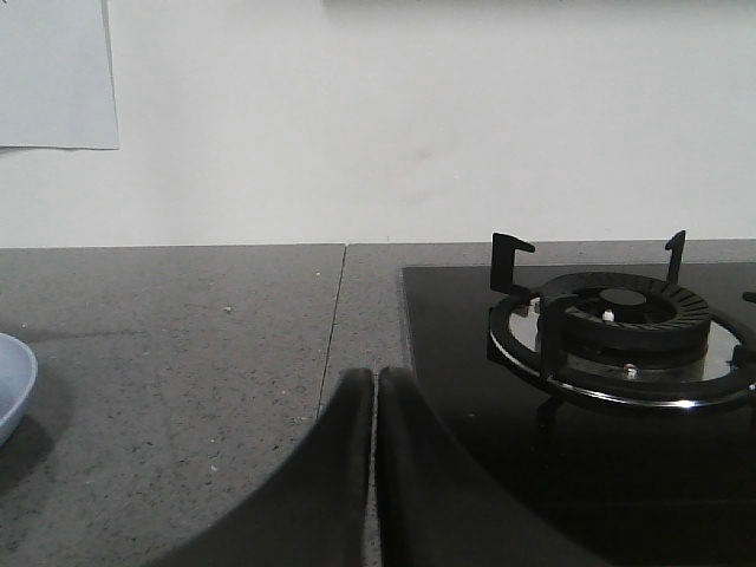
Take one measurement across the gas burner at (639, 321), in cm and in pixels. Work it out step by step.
Real span ≈ 17.4 cm
Edges: (489, 321), (736, 321)
Apparent span = 736 - 489 = 247 px
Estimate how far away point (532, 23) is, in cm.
61.3
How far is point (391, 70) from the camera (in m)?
0.625
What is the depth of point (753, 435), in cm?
29.9
